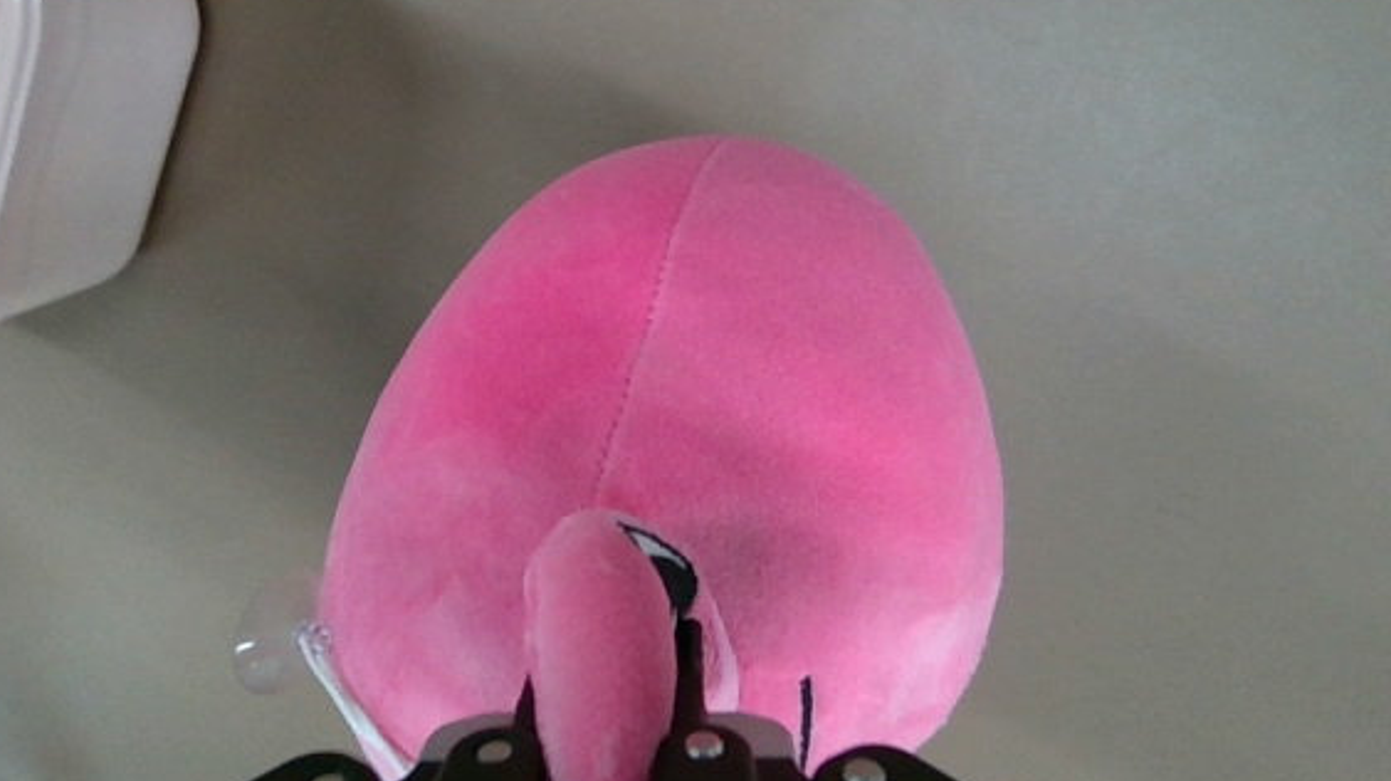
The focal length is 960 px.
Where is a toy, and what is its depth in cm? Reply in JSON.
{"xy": [693, 394], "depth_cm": 18.4}
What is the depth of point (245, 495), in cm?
54.8
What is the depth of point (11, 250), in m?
0.41
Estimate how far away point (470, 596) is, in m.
0.17
